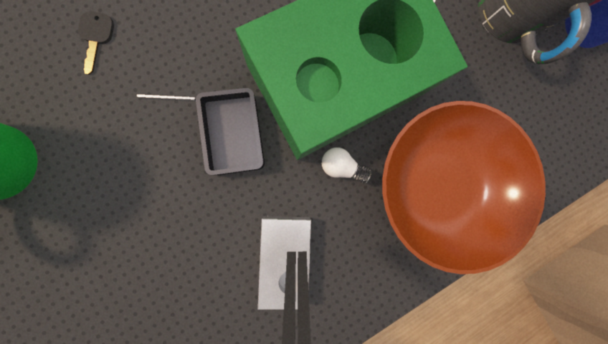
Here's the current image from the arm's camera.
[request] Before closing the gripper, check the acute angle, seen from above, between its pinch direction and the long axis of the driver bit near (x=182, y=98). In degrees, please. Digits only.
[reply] 1
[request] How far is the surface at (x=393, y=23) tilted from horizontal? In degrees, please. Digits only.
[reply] 90
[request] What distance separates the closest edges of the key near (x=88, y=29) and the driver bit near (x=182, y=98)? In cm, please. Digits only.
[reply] 4.1
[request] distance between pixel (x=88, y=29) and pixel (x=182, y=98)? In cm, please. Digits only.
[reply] 9.6
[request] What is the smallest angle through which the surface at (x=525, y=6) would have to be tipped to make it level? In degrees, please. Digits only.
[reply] 87
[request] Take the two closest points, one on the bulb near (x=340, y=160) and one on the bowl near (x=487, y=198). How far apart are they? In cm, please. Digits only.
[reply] 1.1
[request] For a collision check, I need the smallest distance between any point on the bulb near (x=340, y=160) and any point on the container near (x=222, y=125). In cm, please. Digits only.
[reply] 4.9
